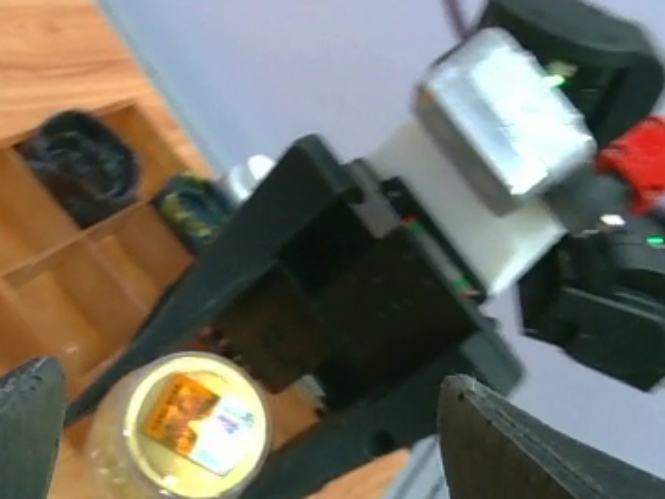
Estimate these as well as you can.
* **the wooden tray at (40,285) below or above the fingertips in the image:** above
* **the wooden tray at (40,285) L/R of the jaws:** left
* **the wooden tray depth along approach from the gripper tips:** 26.6 cm
